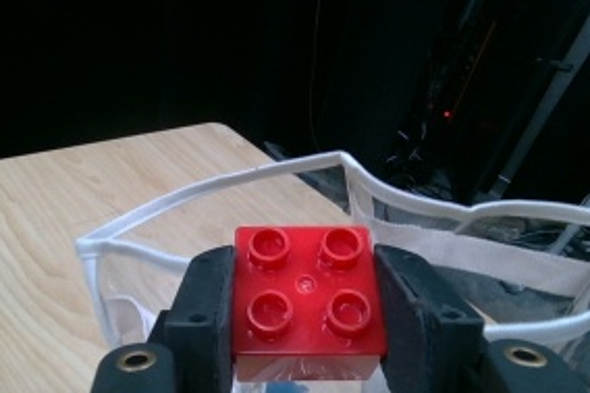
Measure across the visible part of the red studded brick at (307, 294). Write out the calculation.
Real size ≈ 3.8 cm
Edge pixels: (306, 225), (309, 379)
Size in the image = √((309 − 306)² + (379 − 225)²) = 154 px
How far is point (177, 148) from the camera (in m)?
0.634
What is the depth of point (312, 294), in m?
0.098
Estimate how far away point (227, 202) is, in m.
0.555
